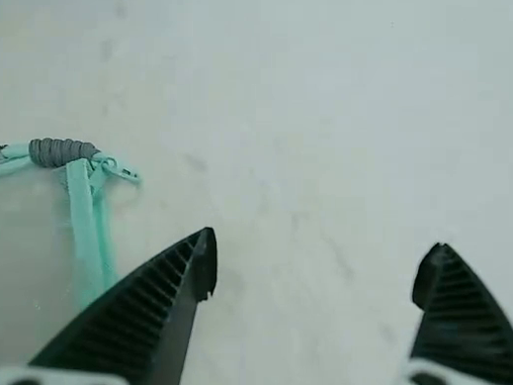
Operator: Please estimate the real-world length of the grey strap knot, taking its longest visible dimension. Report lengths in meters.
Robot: ~0.039 metres.
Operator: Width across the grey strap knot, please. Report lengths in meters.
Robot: ~0.014 metres.
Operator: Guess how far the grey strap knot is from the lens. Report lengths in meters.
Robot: ~0.246 metres.
